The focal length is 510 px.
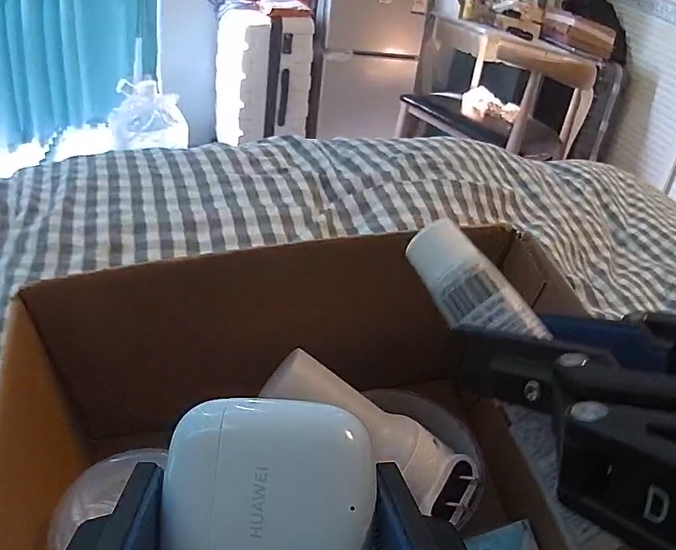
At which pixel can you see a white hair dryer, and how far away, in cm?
(386,422), 20.5 cm

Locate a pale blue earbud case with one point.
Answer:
[271, 502]

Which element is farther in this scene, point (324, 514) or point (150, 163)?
point (150, 163)

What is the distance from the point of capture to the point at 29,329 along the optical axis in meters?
0.166

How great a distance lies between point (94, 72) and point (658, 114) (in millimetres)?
2688

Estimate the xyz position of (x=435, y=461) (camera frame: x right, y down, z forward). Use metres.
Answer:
(0.043, 0.077, 0.201)

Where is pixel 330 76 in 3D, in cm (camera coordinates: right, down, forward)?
(-0.9, -73.2, 177.3)

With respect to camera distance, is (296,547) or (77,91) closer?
(296,547)

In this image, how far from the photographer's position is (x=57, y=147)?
156.7cm

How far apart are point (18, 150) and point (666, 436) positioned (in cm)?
233.1

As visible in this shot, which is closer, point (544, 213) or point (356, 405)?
point (356, 405)

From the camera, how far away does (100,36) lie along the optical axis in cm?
177.8

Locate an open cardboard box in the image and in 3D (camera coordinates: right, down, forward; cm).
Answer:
[53,376], at (-11.8, 4.0, 18.4)

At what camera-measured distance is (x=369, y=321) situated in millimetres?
232

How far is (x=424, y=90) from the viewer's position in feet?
6.736

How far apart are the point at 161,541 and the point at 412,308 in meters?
0.166

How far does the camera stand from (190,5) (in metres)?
1.768

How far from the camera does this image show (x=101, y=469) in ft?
0.445

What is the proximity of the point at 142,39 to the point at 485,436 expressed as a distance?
2108 millimetres

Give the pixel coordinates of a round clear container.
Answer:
[103, 507]

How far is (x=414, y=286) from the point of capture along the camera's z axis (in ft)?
0.745
